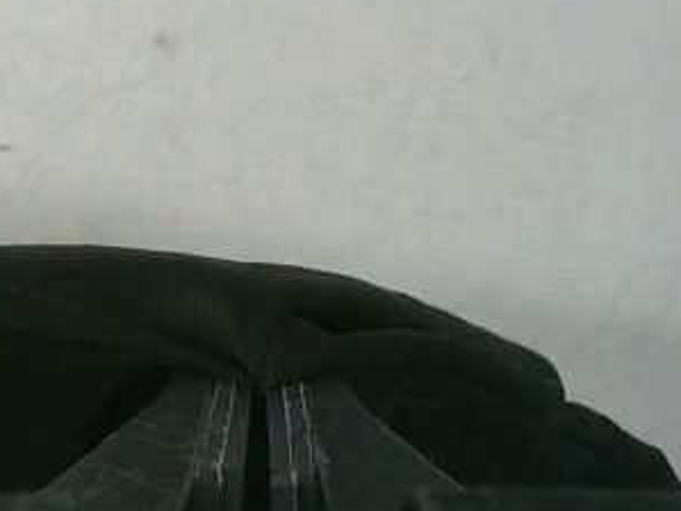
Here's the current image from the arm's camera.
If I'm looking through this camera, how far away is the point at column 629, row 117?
49.4 centimeters
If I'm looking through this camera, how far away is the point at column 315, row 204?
51.4 centimeters
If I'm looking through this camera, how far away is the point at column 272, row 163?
53.1 centimeters
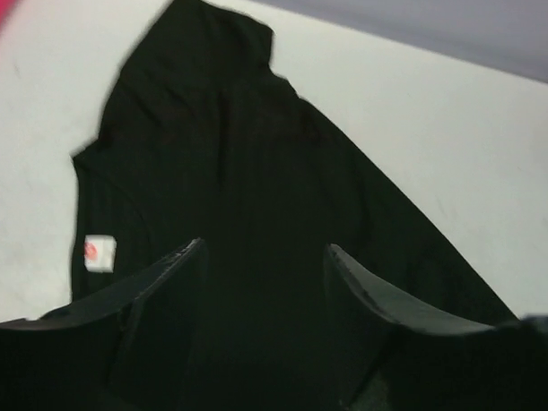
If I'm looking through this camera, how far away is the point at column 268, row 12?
47.4 centimeters
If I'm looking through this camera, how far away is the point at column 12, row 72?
37.0 centimeters
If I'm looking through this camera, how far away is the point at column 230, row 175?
38.1 centimeters
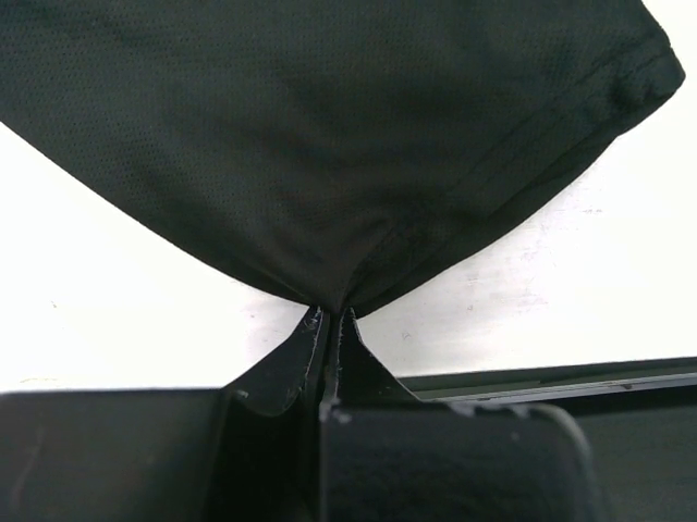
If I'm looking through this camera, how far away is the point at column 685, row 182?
13.3 centimeters
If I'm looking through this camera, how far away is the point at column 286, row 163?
12.9 centimeters
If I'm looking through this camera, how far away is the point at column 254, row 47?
11.7 centimeters
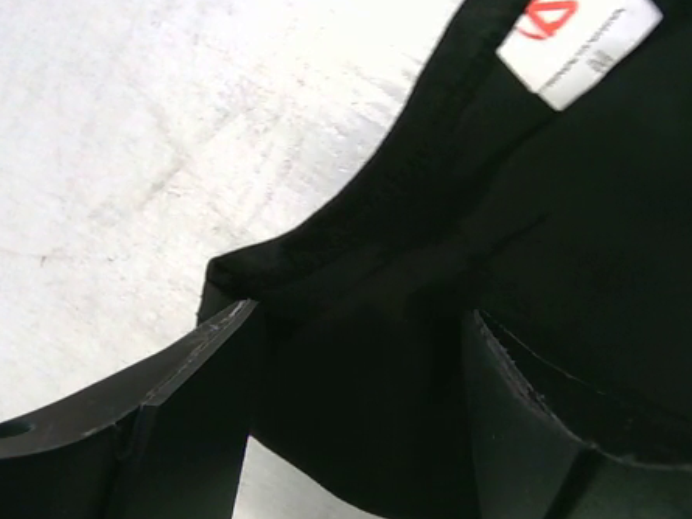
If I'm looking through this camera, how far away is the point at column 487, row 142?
14.5 centimeters
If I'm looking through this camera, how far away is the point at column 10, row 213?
18.9 centimeters
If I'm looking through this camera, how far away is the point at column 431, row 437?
15.9 centimeters
